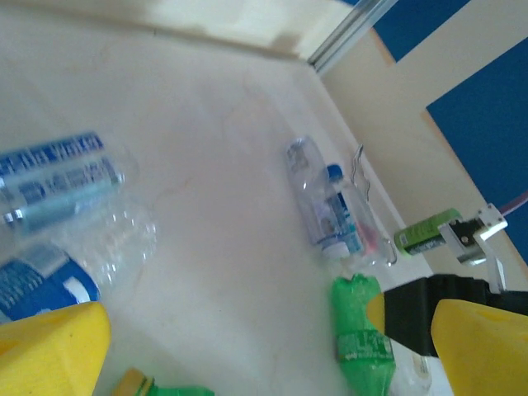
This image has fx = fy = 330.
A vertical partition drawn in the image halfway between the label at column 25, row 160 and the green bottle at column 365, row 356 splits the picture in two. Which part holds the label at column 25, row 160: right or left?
left
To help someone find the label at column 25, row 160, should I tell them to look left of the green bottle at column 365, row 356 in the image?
yes
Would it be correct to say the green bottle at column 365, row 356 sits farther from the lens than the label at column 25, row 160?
yes
